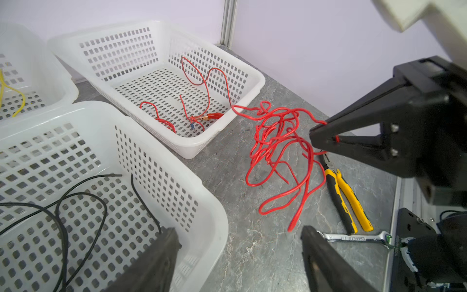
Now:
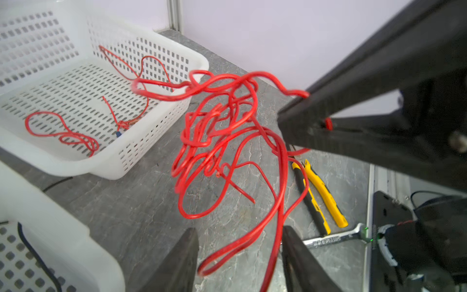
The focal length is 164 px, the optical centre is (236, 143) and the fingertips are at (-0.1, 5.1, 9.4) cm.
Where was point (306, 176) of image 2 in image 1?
[337, 182]
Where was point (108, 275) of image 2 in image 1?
[217, 210]
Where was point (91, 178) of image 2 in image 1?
[175, 154]
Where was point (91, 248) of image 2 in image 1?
[205, 192]
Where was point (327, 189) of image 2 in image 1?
[355, 196]
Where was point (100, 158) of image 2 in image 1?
[194, 141]
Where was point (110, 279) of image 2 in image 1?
[218, 212]
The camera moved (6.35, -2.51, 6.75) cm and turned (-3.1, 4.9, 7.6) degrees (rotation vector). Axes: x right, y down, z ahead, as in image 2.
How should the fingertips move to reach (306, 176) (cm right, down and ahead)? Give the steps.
Match in image 1: (337, 182)
Lens distortion: small
With the camera's turn undone = (337, 182) rotated by (3.1, -4.9, -7.6) degrees = (321, 159)
Disparity in y = 159 - 176 = -17 px
Pixels from centre = 159 - 143 = 16 px
Depth = (focal length · move down - pixels from centre · move ahead) / disparity = (164 · (-2.51) - 16 · 6.75) / (-17) = (-411.64 - 108) / (-17) = -519.64 / (-17) = 30.6 cm
Right of the camera ≈ 13.0 cm
Down from the camera ≈ 5.7 cm
Offset = (right, down, depth) - fingertips = (13.0, 5.7, 30.6) - (-0.1, 5.1, 9.4) = (13.1, 0.6, 21.2) cm
If I closed now, would that point be between the fingertips? no
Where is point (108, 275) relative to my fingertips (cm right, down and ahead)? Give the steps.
Match in image 1: (217, 210)
Lens distortion: small
With the camera's turn undone = (217, 210) rotated by (3.1, -4.9, -7.6) degrees = (212, 203)
Disparity in x = 212 - 108 = 104 px
Pixels from centre = 212 - 236 = -24 px
Depth = (focal length · move right - pixels from centre · move ahead) / disparity = (164 · 6.35 - (-24) · 6.75) / 104 = (1041.4 - (-162)) / 104 = 1203.4 / 104 = 11.6 cm
Right of the camera ≈ -9.1 cm
Down from the camera ≈ 8.8 cm
Offset = (right, down, depth) - fingertips = (-9.1, 8.8, 11.6) - (-0.1, 5.1, 9.4) = (-9.0, 3.7, 2.2) cm
If I closed now, would that point be between the fingertips? no
